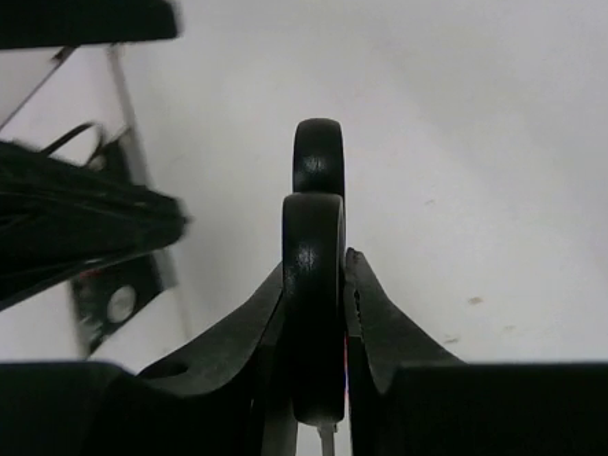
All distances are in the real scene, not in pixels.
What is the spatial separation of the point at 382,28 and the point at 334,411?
0.359 meters

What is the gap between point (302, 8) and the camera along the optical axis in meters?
0.469

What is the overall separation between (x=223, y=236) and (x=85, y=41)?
0.860 feet

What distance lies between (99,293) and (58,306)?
7.3 cm

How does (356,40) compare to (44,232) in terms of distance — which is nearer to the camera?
(44,232)

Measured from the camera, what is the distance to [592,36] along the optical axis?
30.3 centimetres

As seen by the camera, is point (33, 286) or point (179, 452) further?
point (33, 286)

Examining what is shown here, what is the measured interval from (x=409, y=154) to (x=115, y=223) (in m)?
0.262

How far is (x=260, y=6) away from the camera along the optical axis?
0.507m

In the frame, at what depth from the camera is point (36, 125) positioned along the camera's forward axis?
28.11 inches

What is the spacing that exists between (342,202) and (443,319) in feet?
0.752

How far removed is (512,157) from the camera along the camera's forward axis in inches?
12.42

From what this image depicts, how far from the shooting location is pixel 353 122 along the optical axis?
39.9cm

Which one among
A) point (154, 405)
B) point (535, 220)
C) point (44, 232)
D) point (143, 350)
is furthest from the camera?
point (143, 350)

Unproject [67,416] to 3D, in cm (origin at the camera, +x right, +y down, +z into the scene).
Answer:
(-1.4, 1.1, 3.4)

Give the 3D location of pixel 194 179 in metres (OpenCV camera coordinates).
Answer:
(-0.098, -0.044, 0.496)

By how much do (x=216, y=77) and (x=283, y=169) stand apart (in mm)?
148

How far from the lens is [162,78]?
57.5 cm

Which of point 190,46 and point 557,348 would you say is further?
point 190,46

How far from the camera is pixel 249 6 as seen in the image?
51.7 cm

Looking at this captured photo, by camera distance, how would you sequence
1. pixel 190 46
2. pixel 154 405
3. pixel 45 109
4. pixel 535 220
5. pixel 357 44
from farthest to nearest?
pixel 45 109 > pixel 190 46 > pixel 357 44 > pixel 535 220 > pixel 154 405

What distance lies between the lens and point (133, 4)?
0.191 metres

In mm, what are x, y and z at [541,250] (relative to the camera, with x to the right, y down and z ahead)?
(131, 13, 292)
